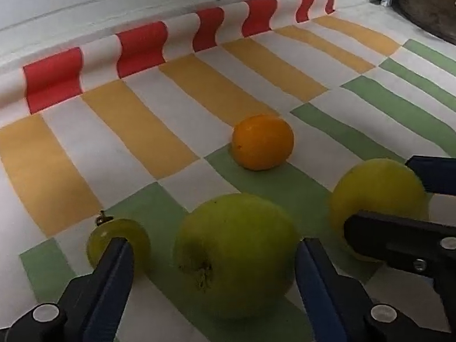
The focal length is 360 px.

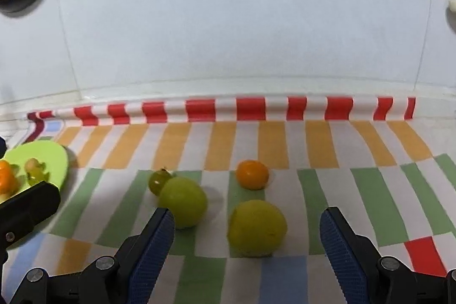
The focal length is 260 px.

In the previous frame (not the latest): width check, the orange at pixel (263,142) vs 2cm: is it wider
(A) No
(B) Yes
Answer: (B) Yes
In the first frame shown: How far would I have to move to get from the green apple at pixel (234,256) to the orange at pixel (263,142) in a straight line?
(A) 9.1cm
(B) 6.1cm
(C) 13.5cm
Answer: (A) 9.1cm
